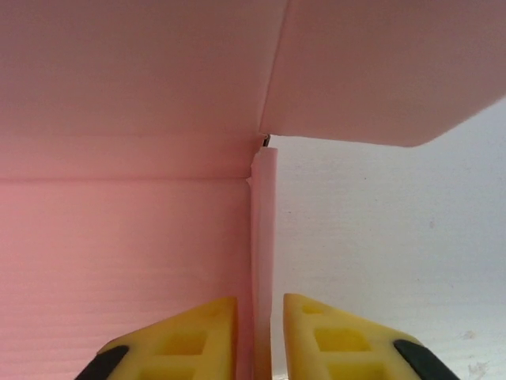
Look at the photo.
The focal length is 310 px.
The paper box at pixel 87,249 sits 6.6 cm from the gripper's fingertips.
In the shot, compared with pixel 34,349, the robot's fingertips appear higher.
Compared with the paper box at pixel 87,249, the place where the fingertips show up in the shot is lower.
